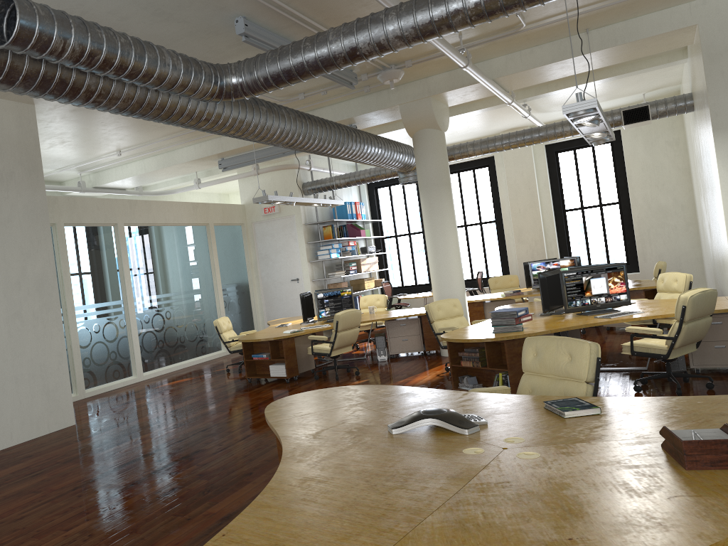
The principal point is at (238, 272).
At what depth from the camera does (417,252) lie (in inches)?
902

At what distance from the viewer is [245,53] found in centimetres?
777

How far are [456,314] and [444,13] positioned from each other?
5207 millimetres

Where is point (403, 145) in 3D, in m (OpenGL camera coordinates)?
(3.01, 2.32, -11.48)

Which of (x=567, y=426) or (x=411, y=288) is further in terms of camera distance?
(x=411, y=288)

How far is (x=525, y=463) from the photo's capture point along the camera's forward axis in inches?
109

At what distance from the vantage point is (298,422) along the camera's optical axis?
403 cm

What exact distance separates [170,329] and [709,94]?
9.53m

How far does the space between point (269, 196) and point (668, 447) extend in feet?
25.8

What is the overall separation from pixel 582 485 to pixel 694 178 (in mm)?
13118

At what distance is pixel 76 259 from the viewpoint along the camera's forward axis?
11115mm

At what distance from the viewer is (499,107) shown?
12043 mm

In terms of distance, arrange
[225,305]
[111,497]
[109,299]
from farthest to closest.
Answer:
[225,305], [109,299], [111,497]

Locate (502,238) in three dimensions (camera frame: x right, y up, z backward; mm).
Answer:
(6737, 879, -16076)

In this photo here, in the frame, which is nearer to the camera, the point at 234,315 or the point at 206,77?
the point at 206,77

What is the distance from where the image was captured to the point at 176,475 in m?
5.72

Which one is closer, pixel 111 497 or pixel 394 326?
pixel 111 497

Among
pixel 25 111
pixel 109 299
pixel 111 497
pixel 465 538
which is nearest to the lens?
pixel 465 538

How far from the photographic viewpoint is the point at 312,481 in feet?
9.46

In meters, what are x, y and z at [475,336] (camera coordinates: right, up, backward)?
(2.59, -0.69, -6.87)

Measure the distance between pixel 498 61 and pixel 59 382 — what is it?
7.79m

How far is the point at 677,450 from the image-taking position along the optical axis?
2.53 metres

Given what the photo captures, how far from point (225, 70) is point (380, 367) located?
5.90 meters
